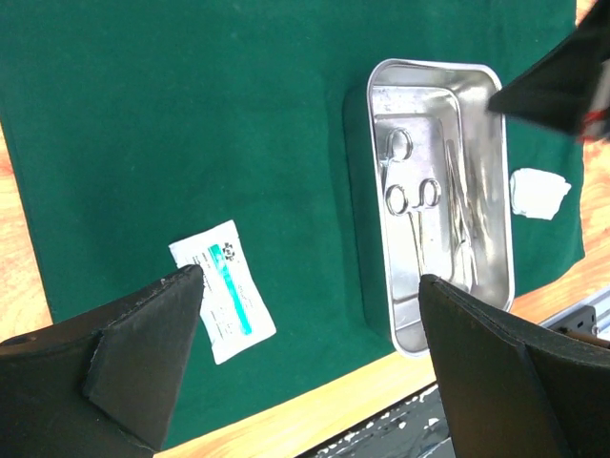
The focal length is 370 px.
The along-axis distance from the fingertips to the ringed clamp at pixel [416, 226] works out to 15 centimeters.
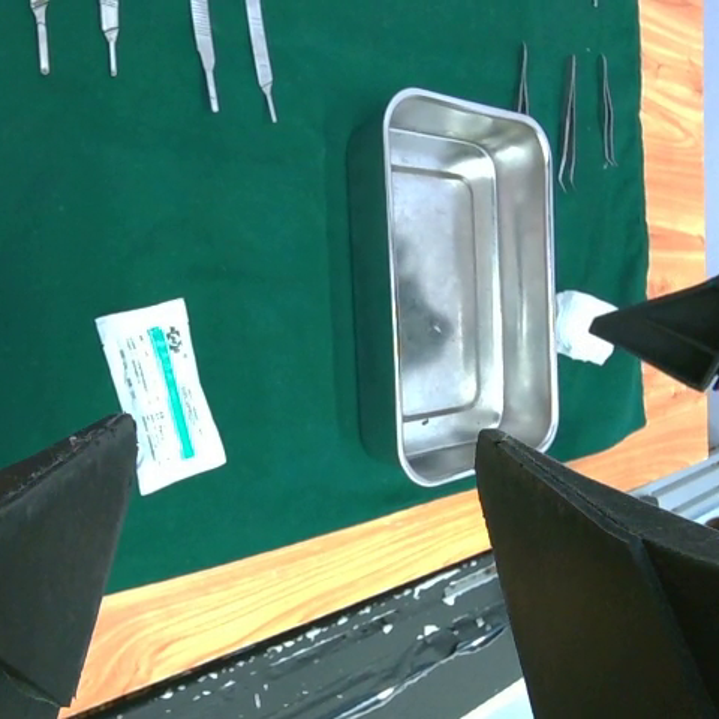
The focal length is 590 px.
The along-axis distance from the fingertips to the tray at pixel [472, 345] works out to 22 centimeters.
